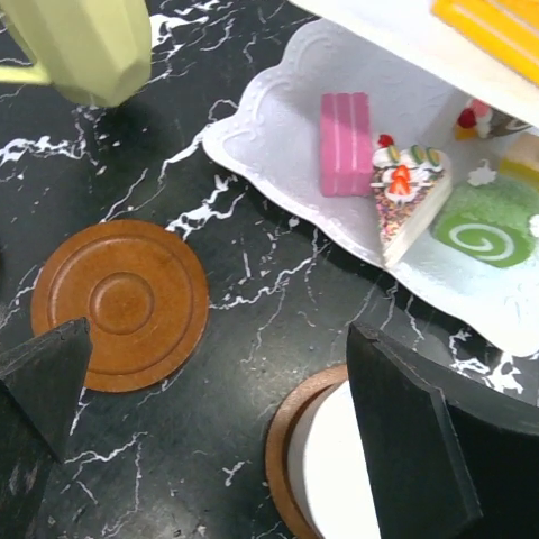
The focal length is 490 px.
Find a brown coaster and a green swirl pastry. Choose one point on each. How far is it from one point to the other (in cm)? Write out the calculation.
Brown coaster: at (121, 277), depth ≈ 30.9 cm
Green swirl pastry: at (482, 225), depth ≈ 29.0 cm
Offset in the image plane ≈ 22.2 cm
Depth offset = 30.9 − 29.0 = 1.9 cm
Straight-line distance = √(offset in the image plane² + depth offset²) = √(22.2² + 1.9²) = 22.3 cm
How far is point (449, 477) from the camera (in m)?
0.08
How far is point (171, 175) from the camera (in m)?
0.34
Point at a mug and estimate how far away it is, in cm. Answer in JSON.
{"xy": [82, 38], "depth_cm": 26.5}
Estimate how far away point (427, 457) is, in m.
0.09
